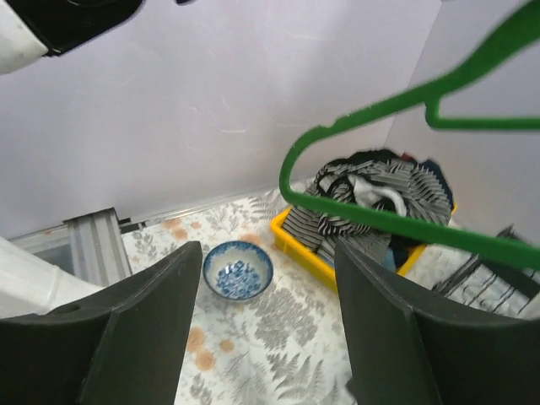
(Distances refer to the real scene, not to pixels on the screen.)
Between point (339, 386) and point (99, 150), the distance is 56 cm.
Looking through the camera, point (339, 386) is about 50 cm away.
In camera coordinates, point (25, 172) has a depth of 55 cm.
